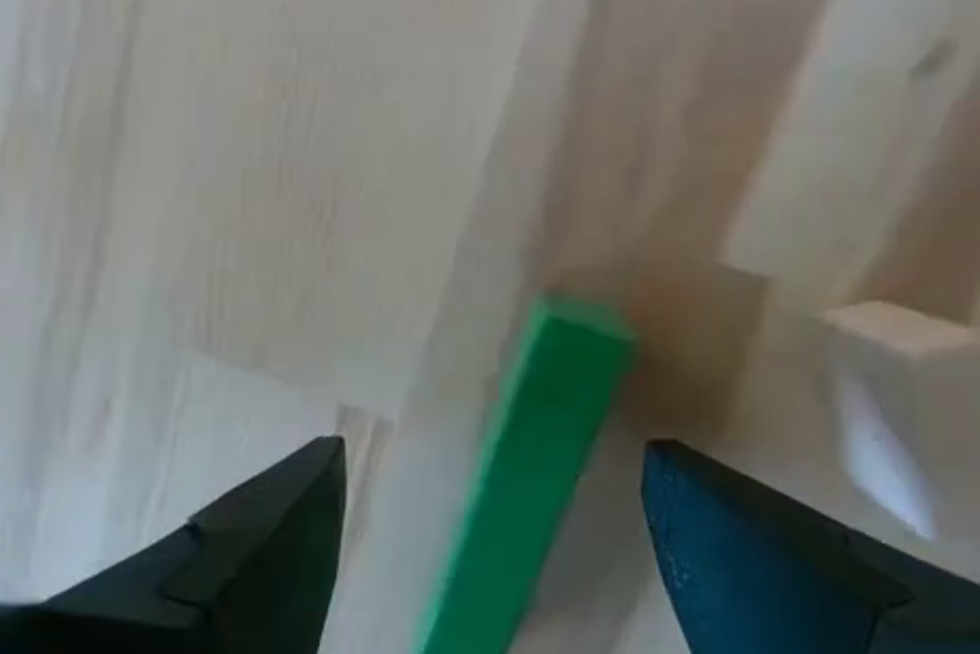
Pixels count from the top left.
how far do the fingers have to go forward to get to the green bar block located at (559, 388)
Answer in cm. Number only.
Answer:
0.8
